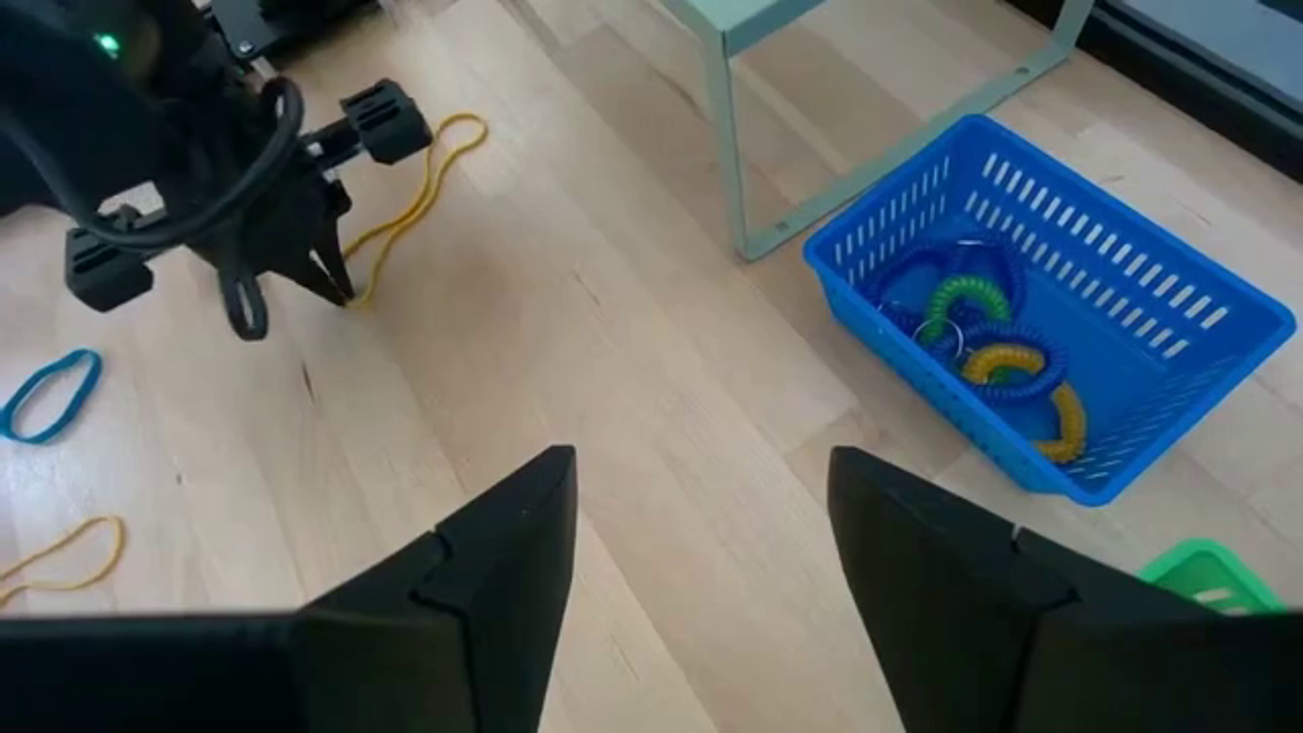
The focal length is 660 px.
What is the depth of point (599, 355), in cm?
35.8
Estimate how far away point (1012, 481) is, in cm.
29.4
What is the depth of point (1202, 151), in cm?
34.1
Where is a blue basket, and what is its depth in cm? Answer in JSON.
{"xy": [1141, 306], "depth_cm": 29.1}
